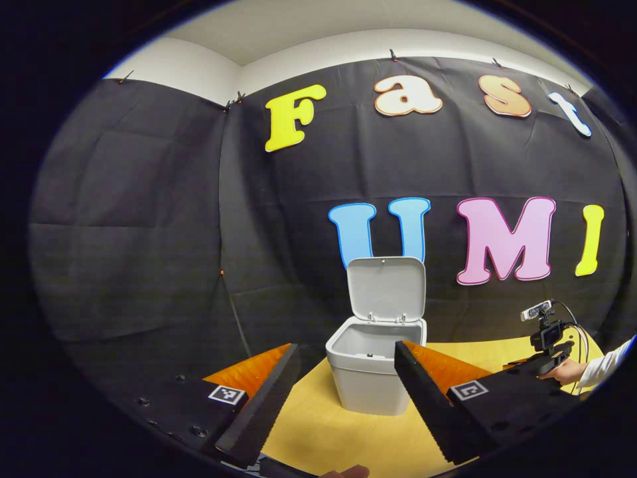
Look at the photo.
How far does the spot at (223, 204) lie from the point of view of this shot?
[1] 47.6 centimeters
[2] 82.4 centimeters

[2] 82.4 centimeters

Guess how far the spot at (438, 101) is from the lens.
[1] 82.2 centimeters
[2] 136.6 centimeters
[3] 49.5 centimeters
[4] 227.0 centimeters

[3] 49.5 centimeters

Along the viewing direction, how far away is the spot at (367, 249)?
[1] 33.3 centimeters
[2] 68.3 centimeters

[2] 68.3 centimeters

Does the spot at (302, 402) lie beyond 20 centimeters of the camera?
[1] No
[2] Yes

[2] Yes

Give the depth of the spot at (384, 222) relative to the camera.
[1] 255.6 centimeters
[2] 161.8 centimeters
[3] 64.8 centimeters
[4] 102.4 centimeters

[3] 64.8 centimeters

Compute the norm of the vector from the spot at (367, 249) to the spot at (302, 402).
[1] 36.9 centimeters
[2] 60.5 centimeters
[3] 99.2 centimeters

[2] 60.5 centimeters

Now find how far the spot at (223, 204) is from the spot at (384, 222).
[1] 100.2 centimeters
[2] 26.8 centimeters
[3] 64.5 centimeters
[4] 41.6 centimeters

[3] 64.5 centimeters

